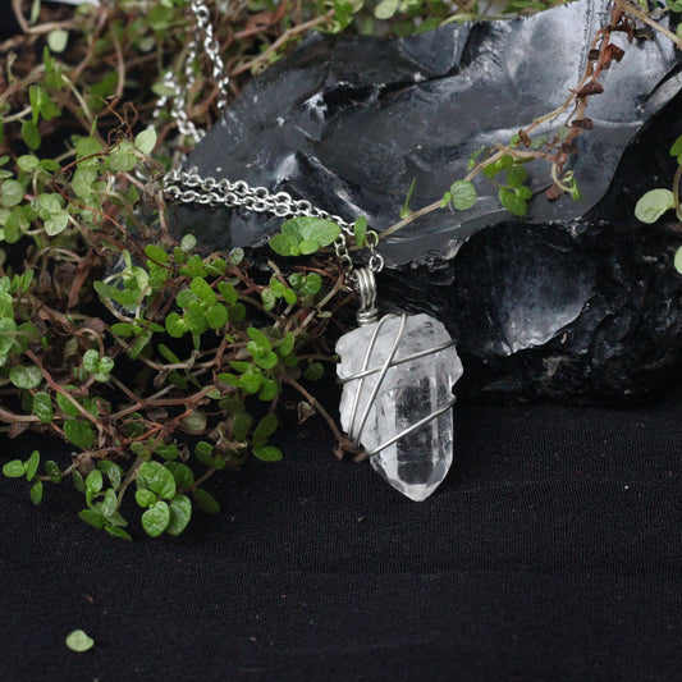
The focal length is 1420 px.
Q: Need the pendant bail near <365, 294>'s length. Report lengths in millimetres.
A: Approximately 10 mm.
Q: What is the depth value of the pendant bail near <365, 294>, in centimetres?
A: I'd say 26.1 cm.
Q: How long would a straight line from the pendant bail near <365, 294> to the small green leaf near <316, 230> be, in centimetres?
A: They're about 1.6 cm apart.
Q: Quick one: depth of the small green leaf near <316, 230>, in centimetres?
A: About 25.4 cm.
